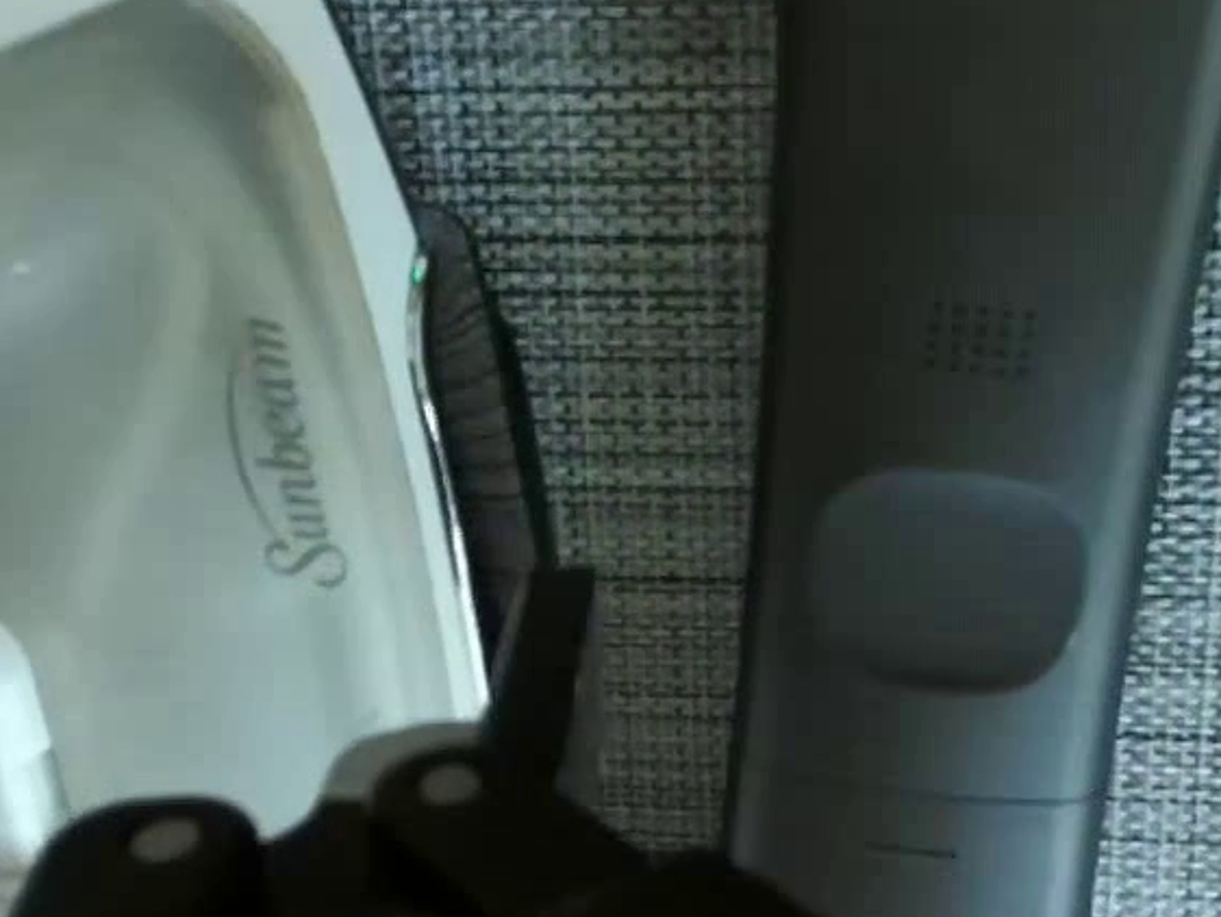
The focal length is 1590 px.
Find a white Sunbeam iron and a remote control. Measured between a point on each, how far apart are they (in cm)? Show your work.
White Sunbeam iron: pixel (248, 274), depth ~ 16.5 cm
Remote control: pixel (985, 214), depth ~ 16.8 cm
Gap across the image ~ 7.7 cm
Depth gap = 16.8 - 16.5 = 0.3 cm
Total distance = sqrt(gap across the image**2 + depth gap**2) = sqrt(7.7**2 + 0.3**2) = 7.7 cm
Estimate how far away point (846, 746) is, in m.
0.19
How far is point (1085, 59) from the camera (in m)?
0.16
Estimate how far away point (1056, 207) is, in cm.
16.7
